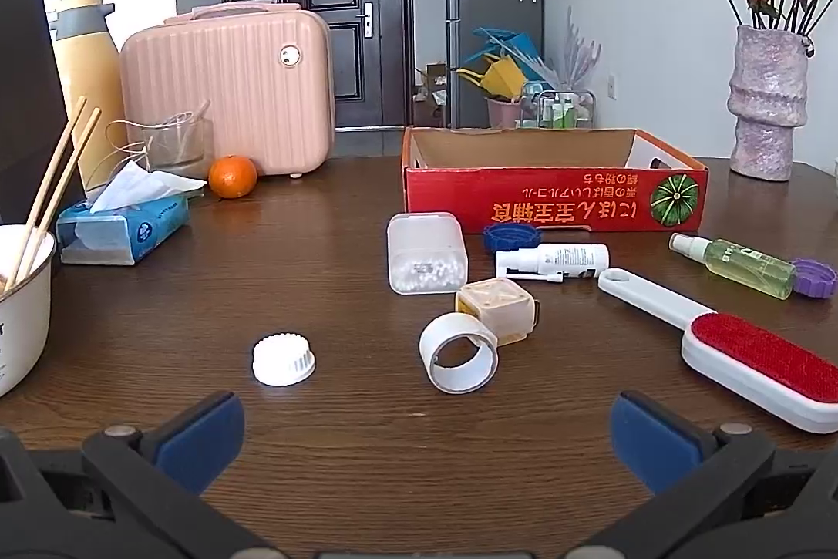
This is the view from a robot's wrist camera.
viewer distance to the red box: 22.8 inches
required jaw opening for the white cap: 1.6 inches
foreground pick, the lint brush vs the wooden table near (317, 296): the lint brush
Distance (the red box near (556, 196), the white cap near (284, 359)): 13.4 inches
